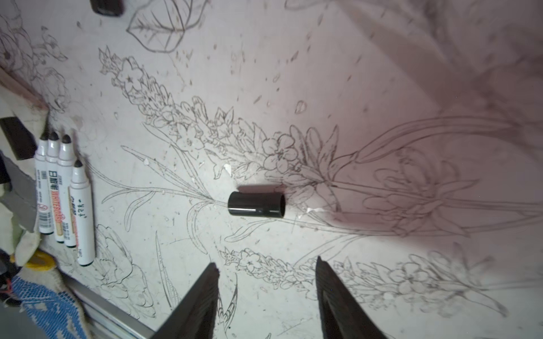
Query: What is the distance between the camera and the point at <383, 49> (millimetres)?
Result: Roughly 81 mm.
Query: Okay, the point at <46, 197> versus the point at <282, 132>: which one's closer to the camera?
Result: The point at <282, 132>.
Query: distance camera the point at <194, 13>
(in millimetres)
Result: Roughly 100 mm.
